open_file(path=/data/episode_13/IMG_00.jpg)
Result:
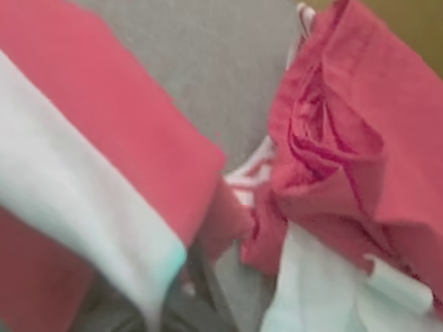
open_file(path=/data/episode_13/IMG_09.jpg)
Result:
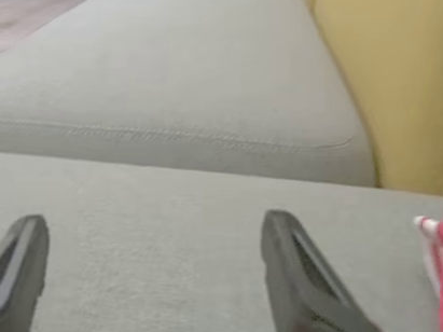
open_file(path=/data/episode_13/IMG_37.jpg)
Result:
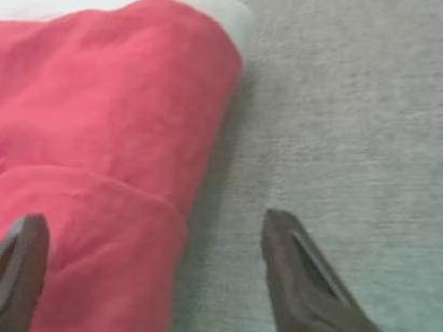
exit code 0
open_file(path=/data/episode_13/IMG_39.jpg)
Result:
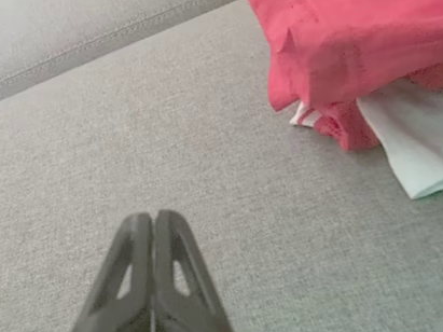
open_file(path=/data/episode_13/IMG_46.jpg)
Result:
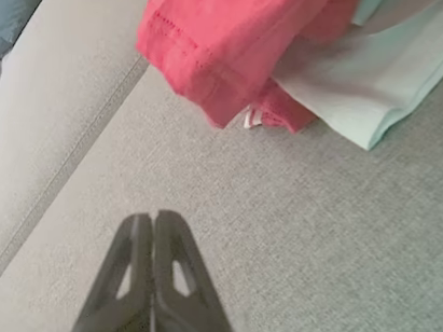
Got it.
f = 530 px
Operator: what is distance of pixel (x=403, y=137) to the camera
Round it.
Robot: 19 cm.
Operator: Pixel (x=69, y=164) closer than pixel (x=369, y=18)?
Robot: No.
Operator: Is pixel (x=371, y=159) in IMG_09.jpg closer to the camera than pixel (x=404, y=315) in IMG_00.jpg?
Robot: No.
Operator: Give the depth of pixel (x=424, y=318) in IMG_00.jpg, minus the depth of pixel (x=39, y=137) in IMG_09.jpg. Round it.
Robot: -37 cm.
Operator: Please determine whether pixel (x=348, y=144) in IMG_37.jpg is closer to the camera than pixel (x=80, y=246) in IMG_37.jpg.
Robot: No.
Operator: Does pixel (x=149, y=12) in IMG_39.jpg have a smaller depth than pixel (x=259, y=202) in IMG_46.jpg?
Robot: No.
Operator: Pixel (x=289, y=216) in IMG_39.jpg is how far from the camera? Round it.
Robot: 21 cm.
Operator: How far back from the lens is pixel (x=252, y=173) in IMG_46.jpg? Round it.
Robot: 24 cm.
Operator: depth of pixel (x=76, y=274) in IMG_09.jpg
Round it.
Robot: 28 cm.
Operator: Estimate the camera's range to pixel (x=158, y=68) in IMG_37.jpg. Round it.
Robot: 13 cm.
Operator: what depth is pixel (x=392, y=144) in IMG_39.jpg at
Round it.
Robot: 21 cm.
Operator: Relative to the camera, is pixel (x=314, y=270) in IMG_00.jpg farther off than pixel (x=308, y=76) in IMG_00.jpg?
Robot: No.
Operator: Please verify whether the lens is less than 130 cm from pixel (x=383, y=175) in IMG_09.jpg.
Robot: Yes.
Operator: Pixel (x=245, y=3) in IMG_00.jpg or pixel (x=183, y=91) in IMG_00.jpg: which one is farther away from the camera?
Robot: Pixel (x=245, y=3) in IMG_00.jpg.
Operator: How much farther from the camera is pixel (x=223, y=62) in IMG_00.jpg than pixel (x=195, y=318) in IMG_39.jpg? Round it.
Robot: 20 cm.
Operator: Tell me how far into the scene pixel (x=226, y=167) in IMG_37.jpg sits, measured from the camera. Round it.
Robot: 15 cm.
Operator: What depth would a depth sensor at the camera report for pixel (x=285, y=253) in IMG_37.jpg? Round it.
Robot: 10 cm.
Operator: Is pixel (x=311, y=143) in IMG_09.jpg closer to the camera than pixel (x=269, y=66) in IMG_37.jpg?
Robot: No.
